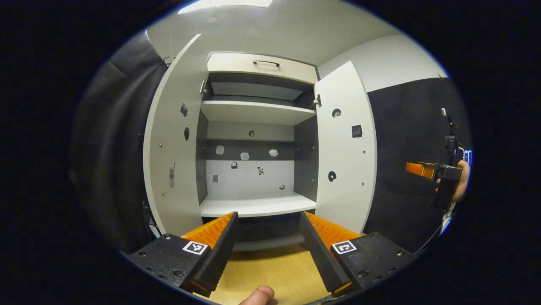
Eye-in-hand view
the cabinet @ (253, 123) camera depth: 71 cm
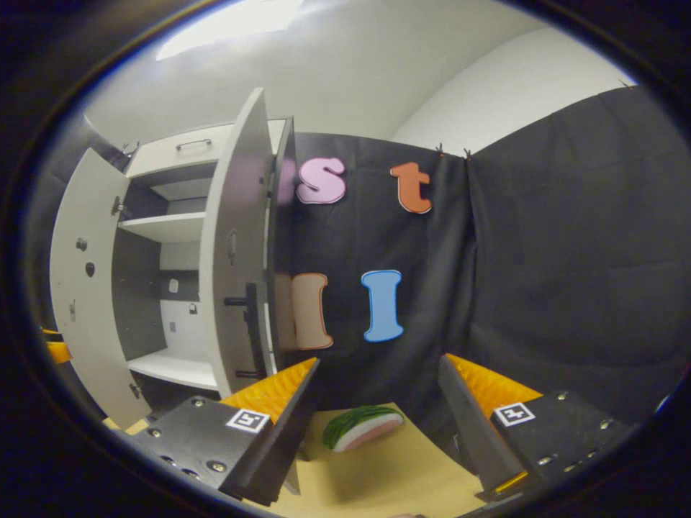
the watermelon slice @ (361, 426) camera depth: 52 cm
